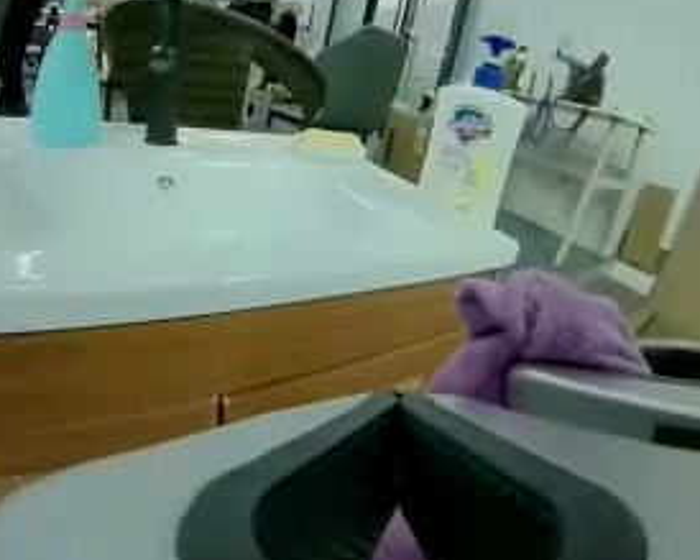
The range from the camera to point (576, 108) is 143cm.
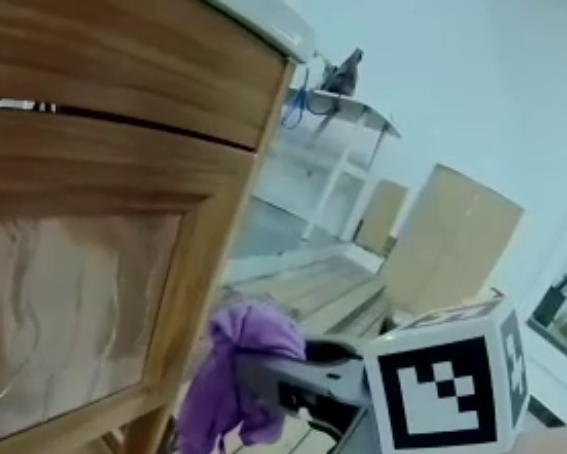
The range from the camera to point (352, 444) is 15cm.
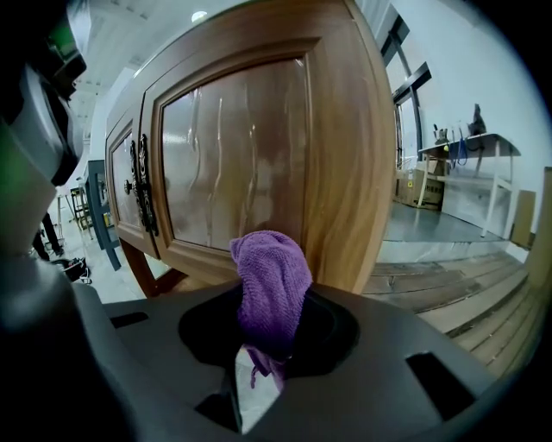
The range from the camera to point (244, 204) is 11cm.
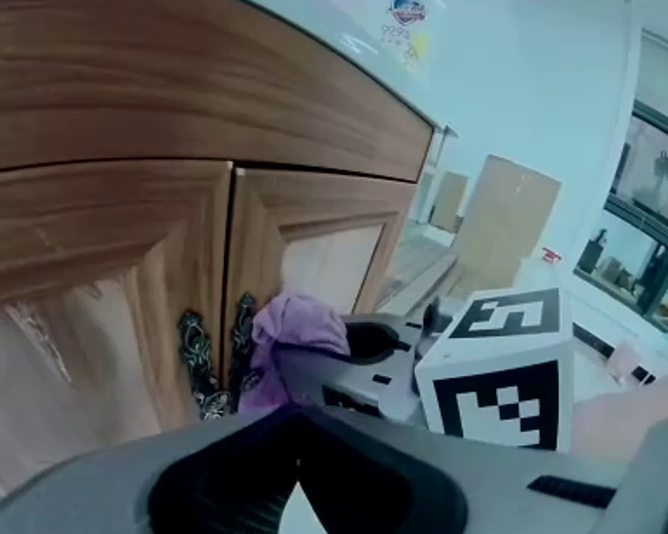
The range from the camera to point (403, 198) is 31cm.
